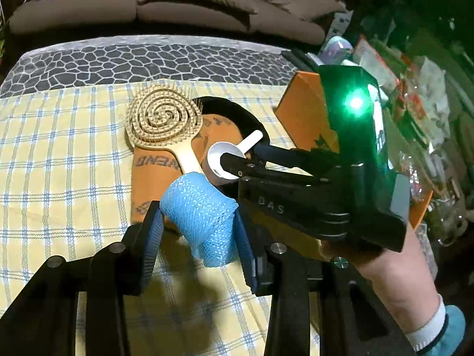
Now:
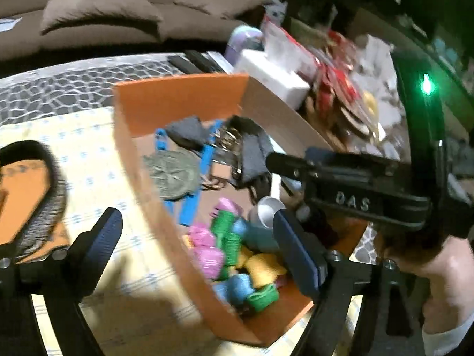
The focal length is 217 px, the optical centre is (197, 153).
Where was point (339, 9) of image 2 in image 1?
[397, 23]
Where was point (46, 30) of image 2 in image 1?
[144, 1]
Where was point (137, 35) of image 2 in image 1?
[231, 22]
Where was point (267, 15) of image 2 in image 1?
[335, 20]
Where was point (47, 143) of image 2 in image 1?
hidden
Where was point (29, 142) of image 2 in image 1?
[222, 99]
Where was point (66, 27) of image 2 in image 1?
[165, 2]
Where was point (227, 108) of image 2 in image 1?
hidden
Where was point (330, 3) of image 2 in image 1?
[390, 17]
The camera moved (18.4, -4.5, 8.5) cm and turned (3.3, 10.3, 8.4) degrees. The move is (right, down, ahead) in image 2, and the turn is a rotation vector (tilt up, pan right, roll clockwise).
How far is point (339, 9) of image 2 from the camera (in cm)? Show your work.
In image 1: (397, 23)
Lens distortion: too large to triangulate
Depth by eye ≈ 192.3 cm
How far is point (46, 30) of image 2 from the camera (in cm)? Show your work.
In image 1: (144, 1)
Lens distortion: too large to triangulate
Depth by eye ≈ 61.5 cm
